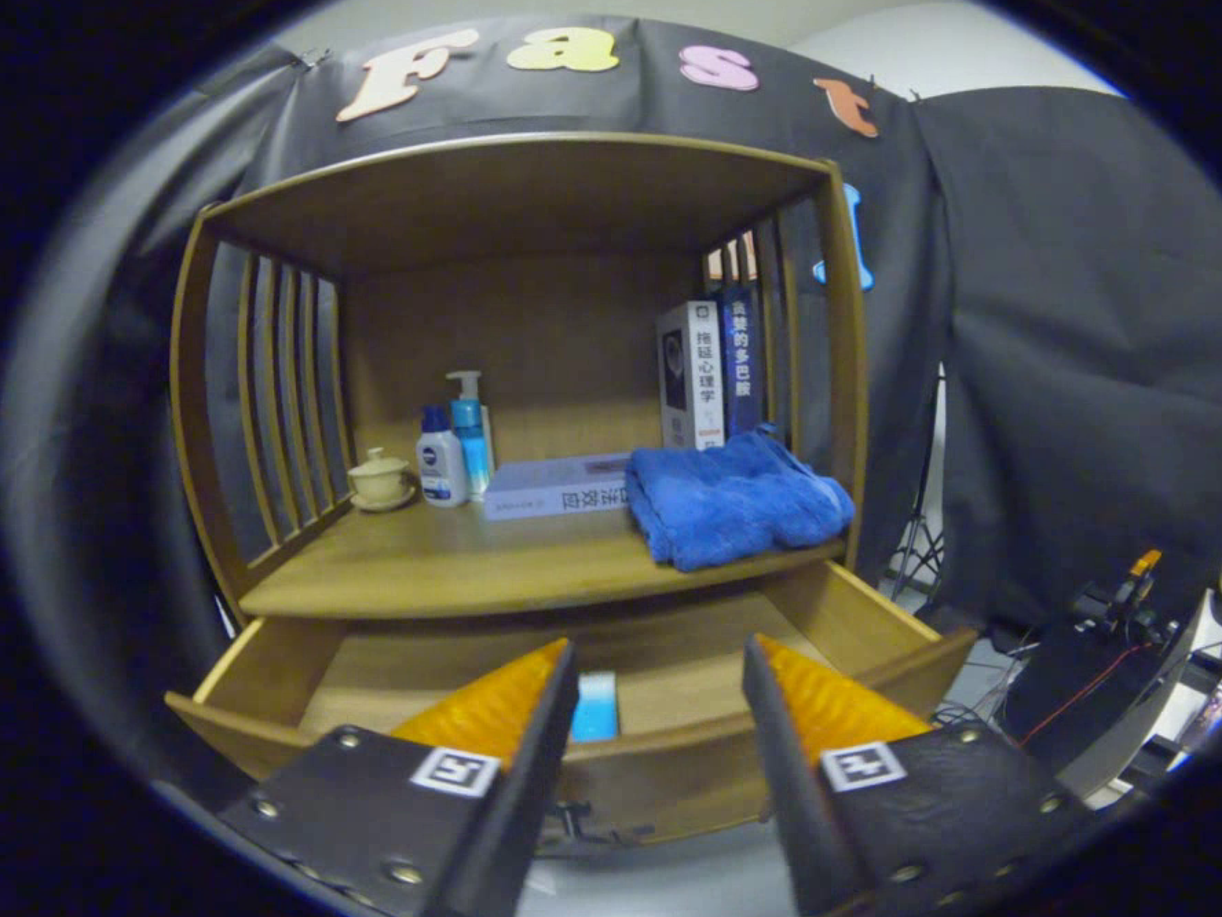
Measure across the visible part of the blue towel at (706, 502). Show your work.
True size ≈ 16.2 cm
Edges: (635, 514), (836, 483)
Size in pixels = √((836 - 635)² + (514 - 483)²) = 203 px
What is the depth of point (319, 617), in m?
0.253
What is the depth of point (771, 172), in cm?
29.6
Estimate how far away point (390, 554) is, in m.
0.359
